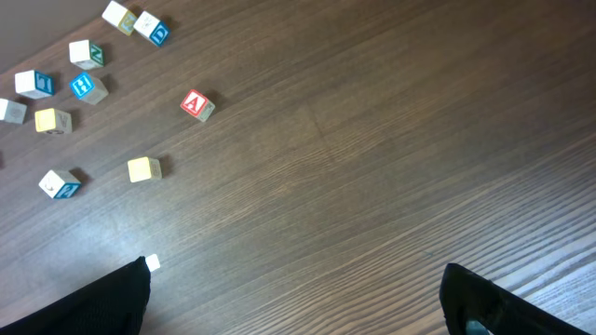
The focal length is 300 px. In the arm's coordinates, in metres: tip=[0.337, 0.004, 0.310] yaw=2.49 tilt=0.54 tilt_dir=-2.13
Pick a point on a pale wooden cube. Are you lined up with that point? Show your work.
Pale wooden cube: at (143, 167)
Going straight down, the gripper lands at: (309, 218)
Offset right in the picture ≈ -0.227 m
Offset up in the picture ≈ 0.068 m
Picture right, in the arm's axes = (cos(yaw), sin(yaw)) = (cos(2.49), sin(2.49)) = (-0.795, 0.606)
Picture up, in the arm's axes = (-sin(yaw), cos(yaw)) = (-0.606, -0.795)
Move = offset right · picture right + offset up · picture up = -0.227 · (-0.795, 0.606) + 0.068 · (-0.606, -0.795) = (0.139, -0.192) m
Goal = tip + move = (0.337, 0.004) + (0.139, -0.192) = (0.476, -0.188) m
Length of the move = √(0.139² + (-0.192)²) = 0.237 m
Lined up (within 0.02 m)? 0.237 ≥ 0.02, so no
